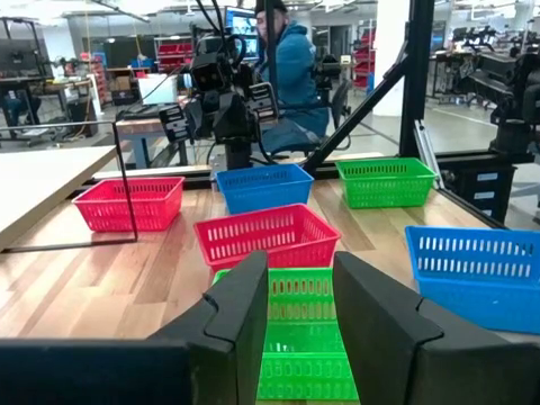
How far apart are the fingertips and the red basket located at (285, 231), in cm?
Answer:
39.0 centimetres
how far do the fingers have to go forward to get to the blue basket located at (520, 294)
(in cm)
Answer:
17.4 centimetres
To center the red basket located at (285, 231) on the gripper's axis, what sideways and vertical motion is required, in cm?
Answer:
0.4 centimetres right / 14.7 centimetres down
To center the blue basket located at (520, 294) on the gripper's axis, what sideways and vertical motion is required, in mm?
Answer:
205 millimetres right / 125 millimetres down
